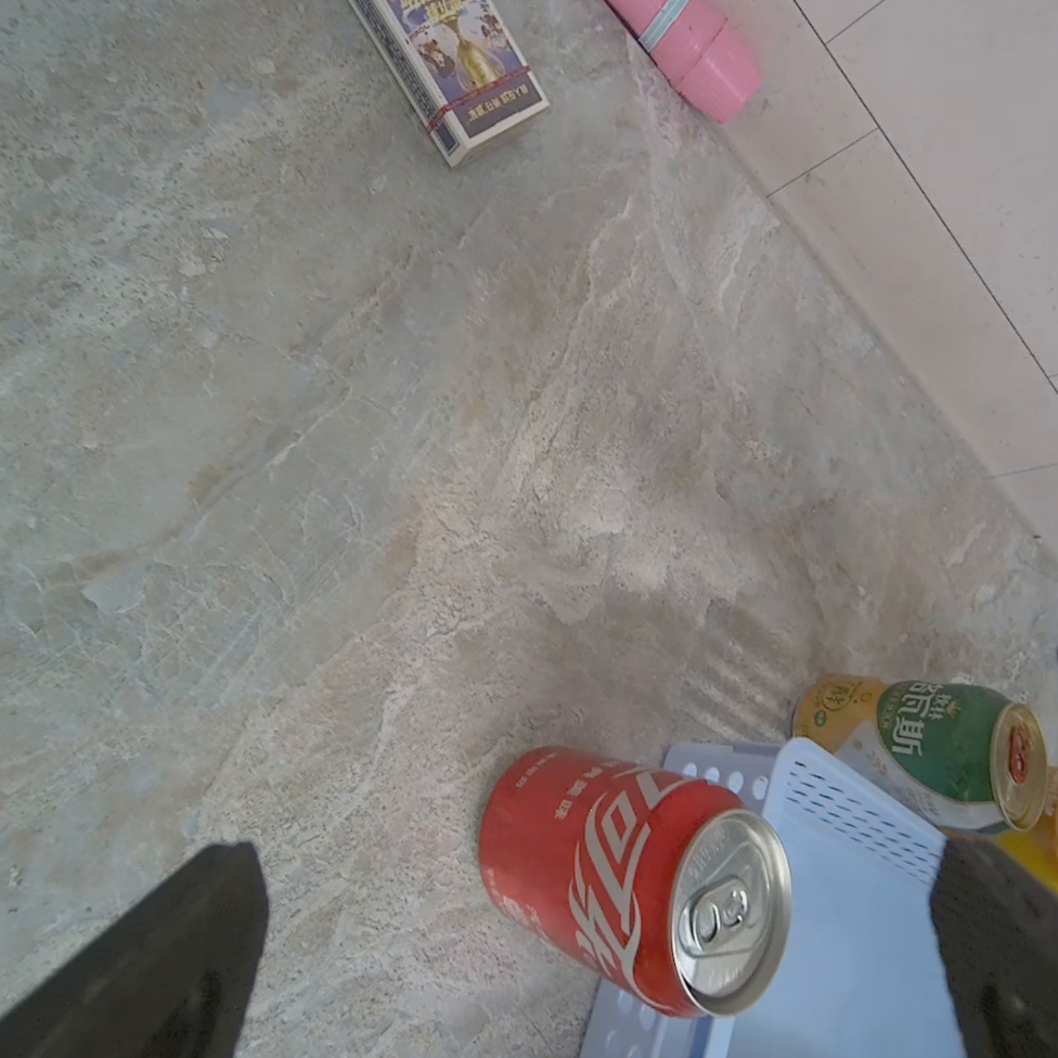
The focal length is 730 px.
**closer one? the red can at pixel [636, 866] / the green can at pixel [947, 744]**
The red can

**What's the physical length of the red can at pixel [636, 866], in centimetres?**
~11.5cm

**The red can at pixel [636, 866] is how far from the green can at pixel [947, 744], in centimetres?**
~19.2cm

